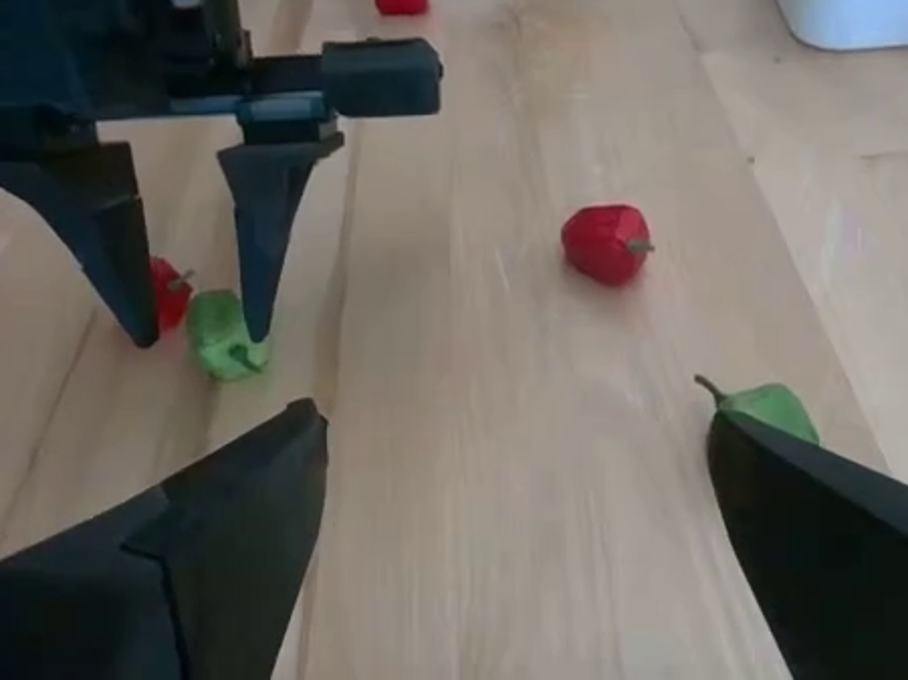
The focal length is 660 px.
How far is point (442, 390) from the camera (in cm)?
24.7
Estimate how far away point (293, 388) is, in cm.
25.7
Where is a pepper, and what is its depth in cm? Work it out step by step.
Position in the image: (606, 229)
Edges: (572, 217), (643, 262)
Span in pixels = √((643 - 572)² + (262 - 217)²) = 84 px
Physical span ≈ 3.4 cm
Distance from the camera = focal length × physical span / span in pixels = 660 × 3.4 / 84 = 26.7 cm
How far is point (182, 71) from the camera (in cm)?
19.6
